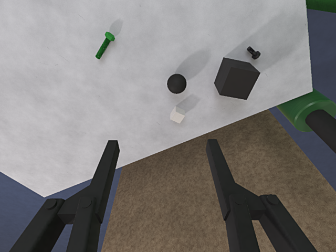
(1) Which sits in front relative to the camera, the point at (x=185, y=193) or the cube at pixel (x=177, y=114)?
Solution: It's the cube at pixel (x=177, y=114).
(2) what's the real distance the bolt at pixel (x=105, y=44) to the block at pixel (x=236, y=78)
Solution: ~0.244 metres
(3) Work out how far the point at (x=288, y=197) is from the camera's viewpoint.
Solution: It's 0.585 metres away.
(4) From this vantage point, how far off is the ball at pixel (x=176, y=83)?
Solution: Close to 0.351 metres.
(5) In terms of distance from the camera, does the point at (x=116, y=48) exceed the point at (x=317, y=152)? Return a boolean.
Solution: false
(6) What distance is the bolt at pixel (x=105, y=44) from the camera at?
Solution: I'd estimate 0.332 metres.
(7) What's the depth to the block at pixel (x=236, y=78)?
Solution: It's roughly 0.327 metres from the lens.
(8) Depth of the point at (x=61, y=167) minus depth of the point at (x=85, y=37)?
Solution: Roughly 0.219 metres farther from the camera.
